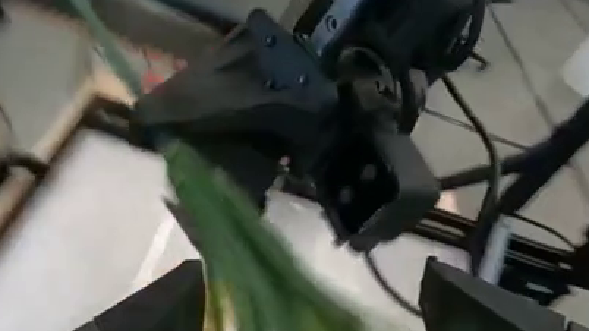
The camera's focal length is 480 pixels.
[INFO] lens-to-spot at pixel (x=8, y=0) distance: 248.9 cm
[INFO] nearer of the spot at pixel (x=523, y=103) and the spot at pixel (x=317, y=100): the spot at pixel (x=317, y=100)
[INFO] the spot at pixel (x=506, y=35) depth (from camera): 491.1 cm
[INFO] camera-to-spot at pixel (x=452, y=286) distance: 9.1 cm
